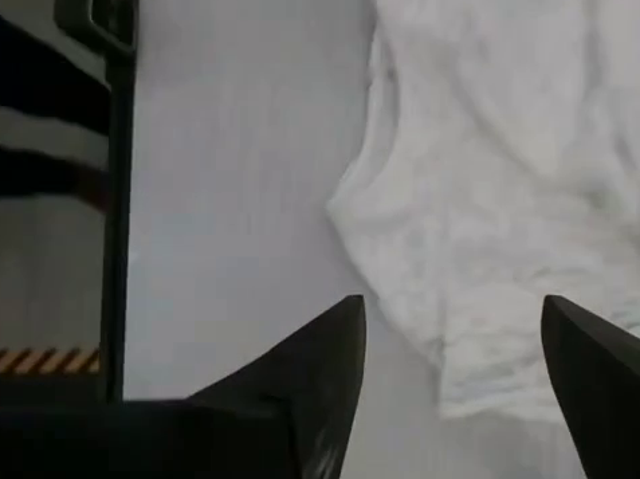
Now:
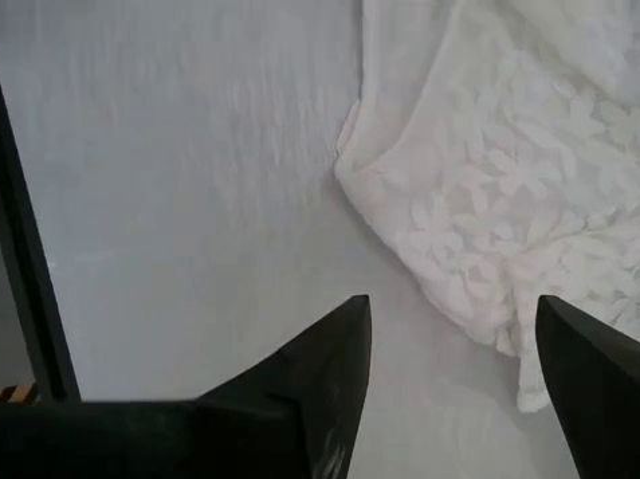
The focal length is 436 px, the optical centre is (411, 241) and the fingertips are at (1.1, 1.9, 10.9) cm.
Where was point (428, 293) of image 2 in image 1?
[381, 306]
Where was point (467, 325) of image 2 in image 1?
[407, 336]
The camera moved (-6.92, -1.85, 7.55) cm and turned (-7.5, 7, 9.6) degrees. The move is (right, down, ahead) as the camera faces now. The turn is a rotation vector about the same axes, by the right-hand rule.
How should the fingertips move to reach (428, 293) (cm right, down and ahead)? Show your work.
Same point in image 1: (381, 306)
Lens distortion: small
Corrected for the turn = (381, 306) rotated by (7.5, -7, -9.6) degrees = (334, 258)
Disparity in x = 334 − 428 = -94 px
Pixels from centre = 334 − 411 = -77 px
Depth = (focal length × move right − pixels from centre × move ahead) ÷ disparity = (436 × (-6.92) − (-77) × 7.55) ÷ (-94) = (-3017.12 − (-581.35)) ÷ (-94) = -2435.77 ÷ (-94) = 25.9 cm
Right of the camera = (x − centre x) × depth ÷ focal length = (428 − 411) × 25.9 ÷ 436 = 1.0 cm
Down from the camera = (y − centre y) × depth ÷ focal length = (293 − 241) × 25.9 ÷ 436 = 3.1 cm
Offset = (right, down, depth) − fingertips = (1.0, 3.1, 25.9) − (1.1, 1.9, 10.9) = (-0.1, 1.2, 15.0) cm
Between the fingers? no
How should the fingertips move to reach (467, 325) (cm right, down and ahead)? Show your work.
Same point in image 1: (407, 336)
Lens distortion: small
Corrected for the turn = (407, 336) rotated by (7.5, -7, -9.6) degrees = (365, 282)
Disparity in x = 365 − 467 = -102 px
Pixels from centre = 365 − 411 = -46 px
Depth = (focal length × move right − pixels from centre × move ahead) ÷ disparity = (436 × (-6.92) − (-46) × 7.55) ÷ (-102) = (-3017.12 − (-347.3)) ÷ (-102) = -2669.82 ÷ (-102) = 26.2 cm
Right of the camera = (x − centre x) × depth ÷ focal length = (467 − 411) × 26.2 ÷ 436 = 3.4 cm
Down from the camera = (y − centre y) × depth ÷ focal length = (325 − 241) × 26.2 ÷ 436 = 5.0 cm
Offset = (right, down, depth) − fingertips = (3.4, 5.0, 26.2) − (1.1, 1.9, 10.9) = (2.3, 3.1, 15.3) cm
Between the fingers? no
